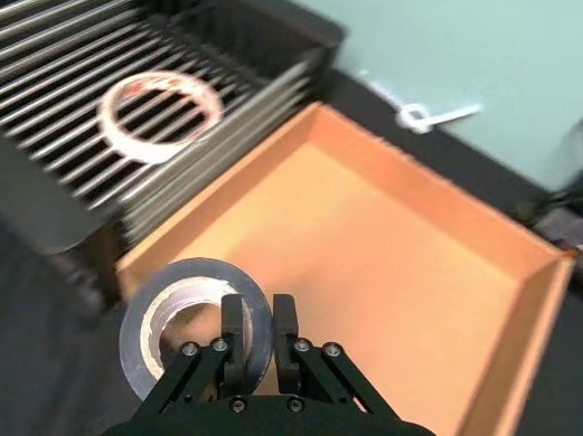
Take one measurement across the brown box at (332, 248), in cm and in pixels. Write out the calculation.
True size ~ 20.7 cm
Endpoints: (206, 191), (545, 344)
Apparent size = sqrt((545 - 206)**2 + (344 - 191)**2) = 372 px
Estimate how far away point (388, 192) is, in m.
0.343
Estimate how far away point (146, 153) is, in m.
0.318
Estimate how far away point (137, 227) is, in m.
0.241
